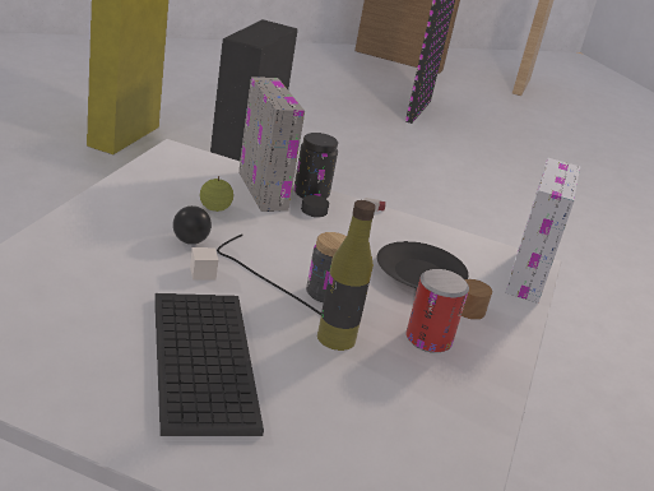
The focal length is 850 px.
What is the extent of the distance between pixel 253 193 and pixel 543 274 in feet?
1.858

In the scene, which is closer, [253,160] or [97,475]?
[97,475]

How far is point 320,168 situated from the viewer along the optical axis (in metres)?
1.648

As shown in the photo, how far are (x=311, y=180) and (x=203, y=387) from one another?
635 millimetres

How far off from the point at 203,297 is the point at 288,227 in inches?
12.60

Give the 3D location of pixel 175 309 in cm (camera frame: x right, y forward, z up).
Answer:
(-22.7, 126.5, -9.5)

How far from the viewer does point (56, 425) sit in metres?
1.041

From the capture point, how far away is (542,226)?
1.430m

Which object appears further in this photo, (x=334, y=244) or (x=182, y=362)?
(x=334, y=244)

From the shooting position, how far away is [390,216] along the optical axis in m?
1.689

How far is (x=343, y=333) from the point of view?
4.136ft

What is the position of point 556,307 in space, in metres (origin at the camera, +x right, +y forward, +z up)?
(0.735, 2.772, -0.200)

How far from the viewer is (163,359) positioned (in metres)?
1.165

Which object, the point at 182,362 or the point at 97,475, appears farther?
the point at 182,362

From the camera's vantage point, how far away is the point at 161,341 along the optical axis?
3.930 ft

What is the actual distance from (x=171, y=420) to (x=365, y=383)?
0.972 feet

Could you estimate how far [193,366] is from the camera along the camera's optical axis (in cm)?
116.2

